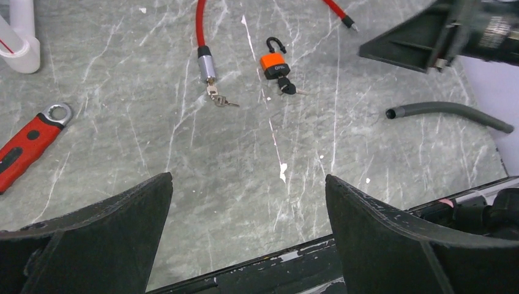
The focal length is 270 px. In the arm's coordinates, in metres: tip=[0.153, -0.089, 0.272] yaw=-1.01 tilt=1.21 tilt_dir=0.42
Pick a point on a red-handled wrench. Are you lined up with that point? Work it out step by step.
Red-handled wrench: at (24, 148)
Going straight down, the gripper lands at: (192, 210)
Offset right in the image: about -0.213 m
Offset up in the image: about 0.067 m
Image right, in the arm's axes = (cos(yaw), sin(yaw)) = (cos(-1.01), sin(-1.01)) = (0.532, -0.847)
Image up, in the arm's axes = (-sin(yaw), cos(yaw)) = (0.847, 0.532)
Move = offset right * image right + offset up * image up = -0.213 * (0.532, -0.847) + 0.067 * (0.847, 0.532) = (-0.057, 0.216) m
Goal = tip + move = (0.153, -0.089) + (-0.057, 0.216) = (0.096, 0.127) m
Distance to move = sqrt((-0.057)^2 + 0.216^2) = 0.223 m
Lined up (within 0.02 m)? 0.223 >= 0.02, so no
